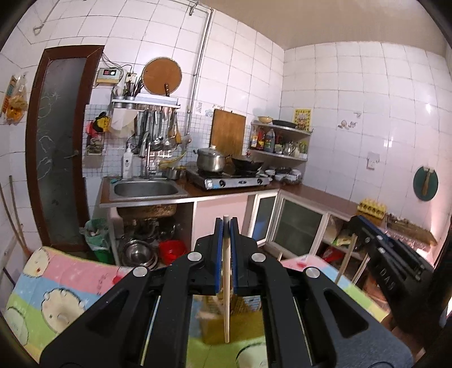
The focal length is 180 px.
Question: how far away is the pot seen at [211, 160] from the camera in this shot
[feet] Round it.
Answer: 4 ft

